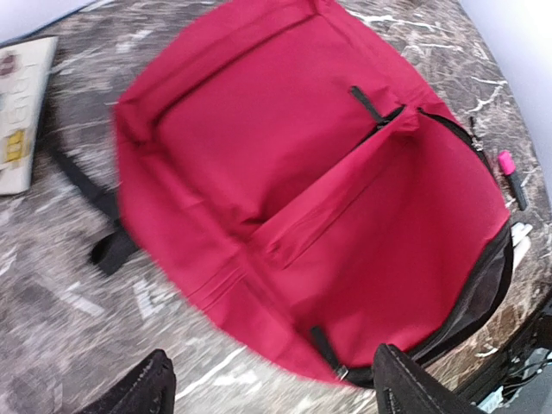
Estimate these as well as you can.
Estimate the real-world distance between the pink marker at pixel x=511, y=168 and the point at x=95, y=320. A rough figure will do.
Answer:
Between the pink marker at pixel x=511, y=168 and the point at x=95, y=320, the distance is 61 cm.
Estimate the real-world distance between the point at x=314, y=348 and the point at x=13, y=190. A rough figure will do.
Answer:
Between the point at x=314, y=348 and the point at x=13, y=190, the distance is 36 cm.
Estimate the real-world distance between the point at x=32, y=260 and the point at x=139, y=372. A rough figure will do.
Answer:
Between the point at x=32, y=260 and the point at x=139, y=372, the distance is 29 cm.
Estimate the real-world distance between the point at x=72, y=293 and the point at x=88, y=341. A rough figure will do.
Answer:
Between the point at x=72, y=293 and the point at x=88, y=341, the distance is 6 cm.
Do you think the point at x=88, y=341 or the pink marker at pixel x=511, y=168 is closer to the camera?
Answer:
Comparing the point at x=88, y=341 with the pink marker at pixel x=511, y=168, the nearer to the camera is the point at x=88, y=341.
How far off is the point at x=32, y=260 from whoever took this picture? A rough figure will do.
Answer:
The distance between the lens and the point at x=32, y=260 is 26 cm.
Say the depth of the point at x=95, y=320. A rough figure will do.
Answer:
From the viewpoint of this photo, the point at x=95, y=320 is 26 cm away.
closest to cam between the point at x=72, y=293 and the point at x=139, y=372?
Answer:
Of the two, the point at x=72, y=293 and the point at x=139, y=372, the one nearest the camera is the point at x=139, y=372.
